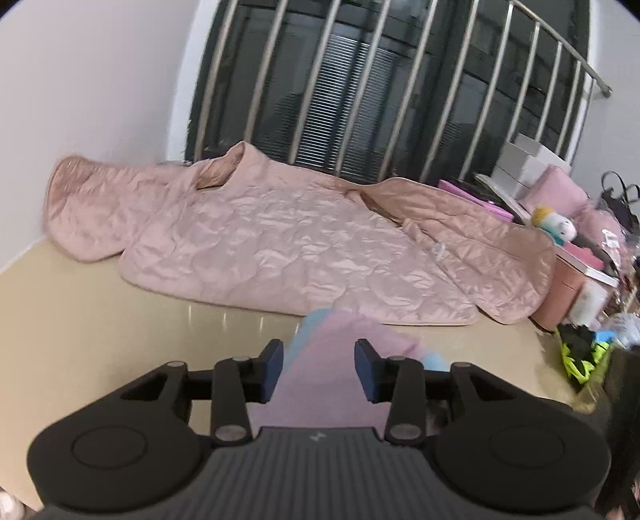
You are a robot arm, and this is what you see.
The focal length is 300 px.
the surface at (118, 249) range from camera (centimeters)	33.3
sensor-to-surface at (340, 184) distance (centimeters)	79.1
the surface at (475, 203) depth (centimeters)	62.8
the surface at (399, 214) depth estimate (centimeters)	74.6
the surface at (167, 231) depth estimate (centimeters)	38.6
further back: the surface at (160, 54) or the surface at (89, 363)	surface at (160, 54)
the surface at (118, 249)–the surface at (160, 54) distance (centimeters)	55.7
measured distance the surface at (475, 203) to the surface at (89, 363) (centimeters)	75.5
